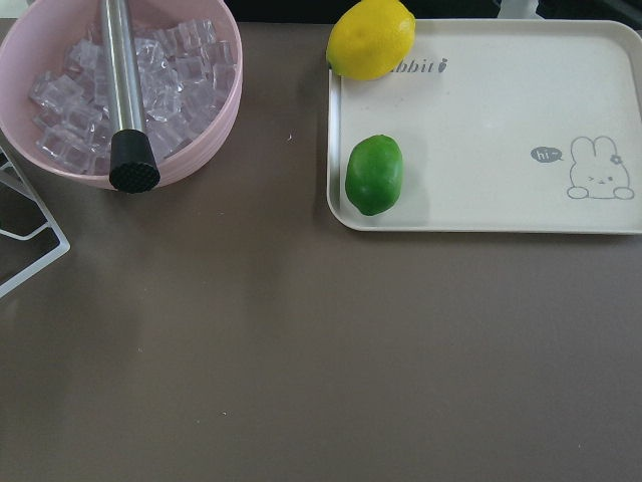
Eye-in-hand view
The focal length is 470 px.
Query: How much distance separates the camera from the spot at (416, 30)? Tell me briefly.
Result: Looks like 0.474 m.
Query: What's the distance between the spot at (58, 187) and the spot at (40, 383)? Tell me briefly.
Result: approx 0.179 m
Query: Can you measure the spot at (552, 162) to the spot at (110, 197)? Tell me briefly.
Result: 0.414 m
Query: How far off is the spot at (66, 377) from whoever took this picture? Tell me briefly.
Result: The spot at (66, 377) sits about 0.395 m away.
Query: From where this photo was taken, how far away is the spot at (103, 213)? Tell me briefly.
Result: The spot at (103, 213) sits about 0.435 m away.
